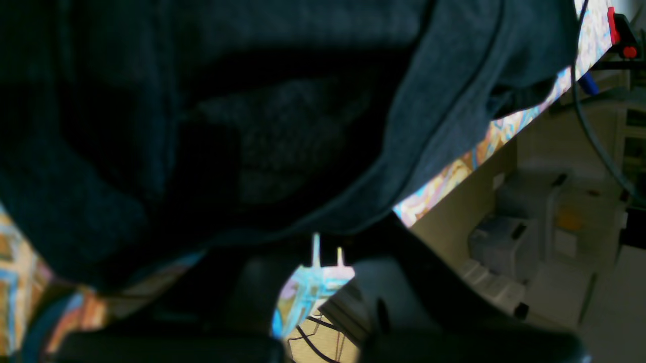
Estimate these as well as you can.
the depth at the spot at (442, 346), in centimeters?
Its depth is about 4.0 centimeters.
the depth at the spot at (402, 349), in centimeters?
Its depth is about 4.1 centimeters.
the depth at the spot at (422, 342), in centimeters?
Its depth is about 4.0 centimeters.
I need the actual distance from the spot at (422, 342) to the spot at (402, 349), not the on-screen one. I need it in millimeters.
About 3 millimeters apart.
